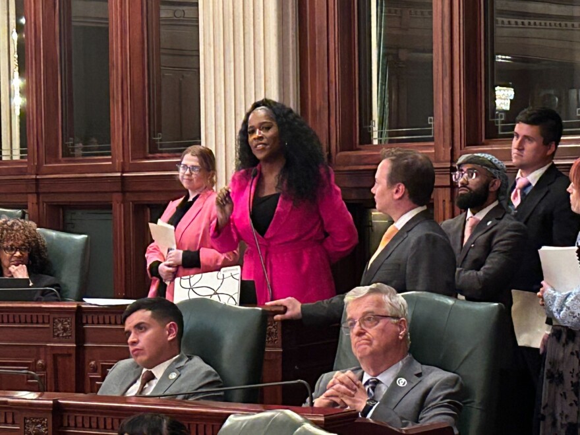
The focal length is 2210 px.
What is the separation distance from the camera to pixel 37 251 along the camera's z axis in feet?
36.9

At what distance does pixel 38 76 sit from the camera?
46.8ft

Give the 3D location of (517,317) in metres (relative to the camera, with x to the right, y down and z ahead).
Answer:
(0.86, 0.38, 8.36)

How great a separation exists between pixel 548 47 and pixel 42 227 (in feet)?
15.7

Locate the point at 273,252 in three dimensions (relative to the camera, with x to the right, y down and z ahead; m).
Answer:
(-0.07, 0.15, 9.41)

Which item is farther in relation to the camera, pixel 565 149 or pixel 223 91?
pixel 223 91

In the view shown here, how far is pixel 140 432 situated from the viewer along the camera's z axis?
16.5 feet

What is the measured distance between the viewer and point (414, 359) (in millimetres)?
6676

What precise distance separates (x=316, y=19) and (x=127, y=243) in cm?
241

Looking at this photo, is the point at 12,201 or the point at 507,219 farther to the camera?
the point at 12,201

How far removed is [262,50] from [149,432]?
676cm

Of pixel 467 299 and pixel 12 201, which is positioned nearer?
pixel 467 299

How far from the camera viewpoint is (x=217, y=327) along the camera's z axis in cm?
759

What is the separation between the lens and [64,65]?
1427cm

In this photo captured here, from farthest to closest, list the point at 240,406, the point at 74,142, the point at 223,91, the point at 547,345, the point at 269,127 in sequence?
the point at 74,142 > the point at 223,91 > the point at 269,127 > the point at 547,345 > the point at 240,406

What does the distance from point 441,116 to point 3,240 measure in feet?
7.49

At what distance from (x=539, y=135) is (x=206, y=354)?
1.81m

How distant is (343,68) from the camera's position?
11648 mm

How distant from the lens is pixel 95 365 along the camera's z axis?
975 centimetres

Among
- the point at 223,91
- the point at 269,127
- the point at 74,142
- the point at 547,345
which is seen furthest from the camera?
the point at 74,142

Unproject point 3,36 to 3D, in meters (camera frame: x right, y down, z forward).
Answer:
(-1.91, -1.21, 14.80)

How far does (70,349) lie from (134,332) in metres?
2.21

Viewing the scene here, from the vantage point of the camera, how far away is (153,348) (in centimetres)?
743
